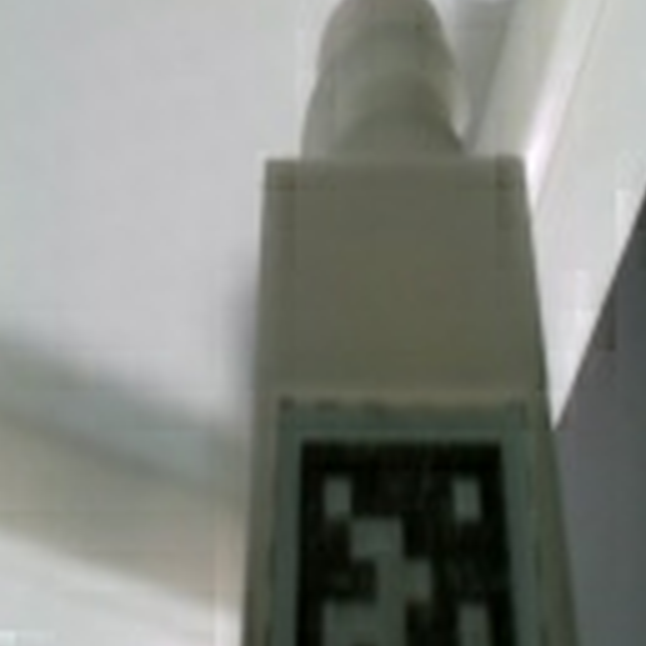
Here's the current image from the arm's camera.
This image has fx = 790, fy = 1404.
Compared with the spot at (568, 2), the spot at (282, 57) is farther from the lens by 2.6 centimeters.
Looking through the camera, the spot at (182, 498) is about 22.5 centimeters away.
The camera depth at the spot at (77, 563) is 21.3 centimeters.
Depth comparison of the spot at (102, 328) and the spot at (643, 92): the farther is the spot at (102, 328).
The spot at (42, 608) is at a depth of 21.7 centimeters.
A string stretched from the spot at (182, 498) to the spot at (282, 57) would measure 8.0 centimeters.
